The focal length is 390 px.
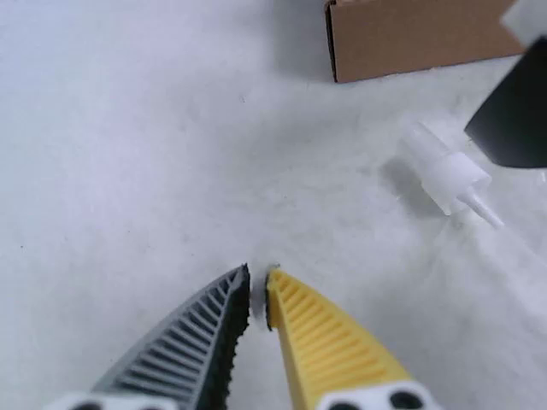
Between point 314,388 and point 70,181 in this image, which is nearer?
point 314,388

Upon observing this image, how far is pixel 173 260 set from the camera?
19.6cm

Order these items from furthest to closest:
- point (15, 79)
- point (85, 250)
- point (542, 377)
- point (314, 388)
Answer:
point (15, 79) > point (85, 250) > point (542, 377) > point (314, 388)

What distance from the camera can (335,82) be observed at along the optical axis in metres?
0.217

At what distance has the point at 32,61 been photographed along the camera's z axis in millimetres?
303

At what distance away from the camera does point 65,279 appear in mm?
210

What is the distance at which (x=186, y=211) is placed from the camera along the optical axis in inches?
8.09

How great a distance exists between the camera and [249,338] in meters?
0.169

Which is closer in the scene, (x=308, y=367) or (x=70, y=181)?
(x=308, y=367)

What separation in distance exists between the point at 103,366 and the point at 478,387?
0.162 m

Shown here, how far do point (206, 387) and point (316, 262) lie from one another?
4.00 inches

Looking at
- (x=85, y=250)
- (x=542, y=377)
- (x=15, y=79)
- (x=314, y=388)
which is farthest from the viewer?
(x=15, y=79)

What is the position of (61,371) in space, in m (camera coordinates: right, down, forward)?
(-0.103, 0.080, 0.187)

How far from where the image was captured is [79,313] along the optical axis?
0.652ft

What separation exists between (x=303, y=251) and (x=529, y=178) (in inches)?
4.13

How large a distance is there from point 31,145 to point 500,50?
0.953ft

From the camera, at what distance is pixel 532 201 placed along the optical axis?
16.7 centimetres

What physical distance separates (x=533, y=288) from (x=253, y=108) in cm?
16.2

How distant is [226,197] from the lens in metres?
0.202

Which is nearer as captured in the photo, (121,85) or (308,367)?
(308,367)

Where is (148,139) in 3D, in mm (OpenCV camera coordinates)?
(-78, -41, 237)

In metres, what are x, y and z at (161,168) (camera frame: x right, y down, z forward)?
(-0.065, -0.022, 0.223)

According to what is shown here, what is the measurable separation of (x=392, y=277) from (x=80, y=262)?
164 millimetres
